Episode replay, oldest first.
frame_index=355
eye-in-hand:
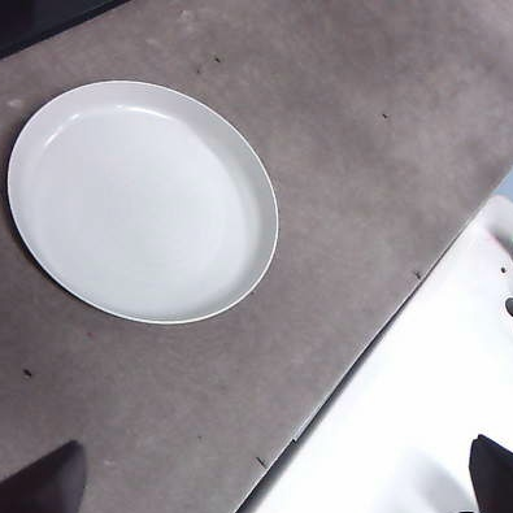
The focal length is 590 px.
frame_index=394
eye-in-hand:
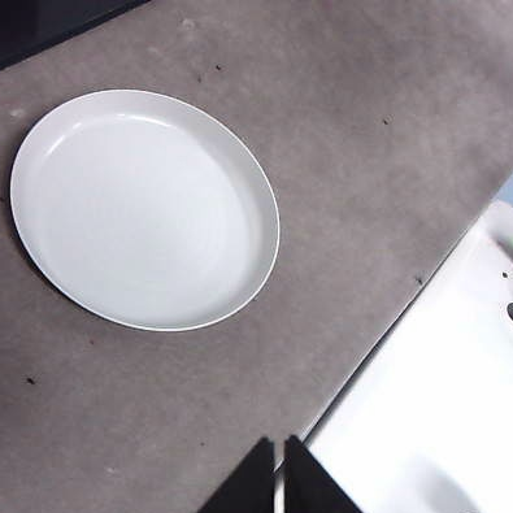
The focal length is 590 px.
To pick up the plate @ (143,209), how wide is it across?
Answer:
approximately 18.8 centimeters
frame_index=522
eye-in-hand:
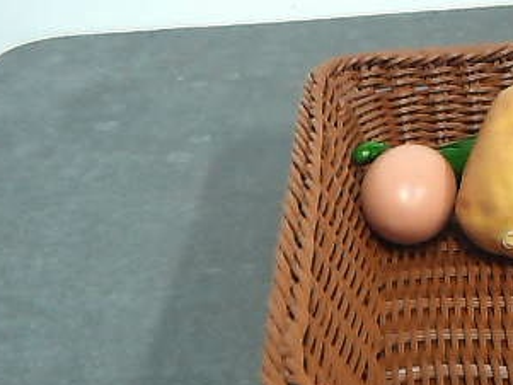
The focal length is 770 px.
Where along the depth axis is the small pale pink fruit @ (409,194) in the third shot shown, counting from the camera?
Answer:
approximately 33.5 centimeters
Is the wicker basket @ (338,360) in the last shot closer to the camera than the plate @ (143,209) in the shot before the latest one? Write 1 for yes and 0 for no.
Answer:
1
